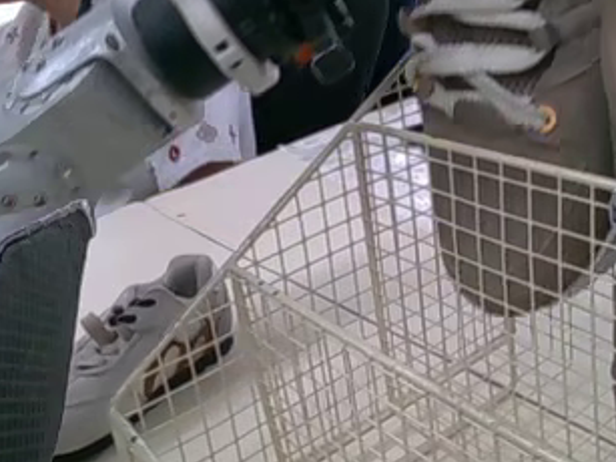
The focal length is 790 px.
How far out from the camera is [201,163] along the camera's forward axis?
920mm

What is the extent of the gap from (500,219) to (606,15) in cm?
8.4

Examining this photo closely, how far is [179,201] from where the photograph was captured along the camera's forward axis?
0.827m

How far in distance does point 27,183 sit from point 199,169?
0.653 metres

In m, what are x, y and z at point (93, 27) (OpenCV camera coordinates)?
(-0.076, -0.072, 0.271)

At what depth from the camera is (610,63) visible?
0.194 meters

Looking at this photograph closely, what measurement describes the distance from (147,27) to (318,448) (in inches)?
8.92

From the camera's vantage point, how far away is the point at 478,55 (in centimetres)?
25.1

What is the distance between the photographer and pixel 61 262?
0.303ft

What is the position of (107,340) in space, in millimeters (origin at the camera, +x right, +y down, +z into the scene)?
(-121, 64, 472)

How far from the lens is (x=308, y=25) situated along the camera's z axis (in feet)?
0.865

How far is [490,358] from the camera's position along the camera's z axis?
1.435 feet

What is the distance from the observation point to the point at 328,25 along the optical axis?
0.267 m

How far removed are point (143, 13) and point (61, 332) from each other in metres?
0.194

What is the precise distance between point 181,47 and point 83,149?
51 mm

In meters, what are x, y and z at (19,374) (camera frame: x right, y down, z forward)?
(-0.029, 0.014, 0.077)

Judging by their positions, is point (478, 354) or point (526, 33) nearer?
point (526, 33)

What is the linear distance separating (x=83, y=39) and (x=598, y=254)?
187 millimetres

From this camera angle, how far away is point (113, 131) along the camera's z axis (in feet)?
0.896
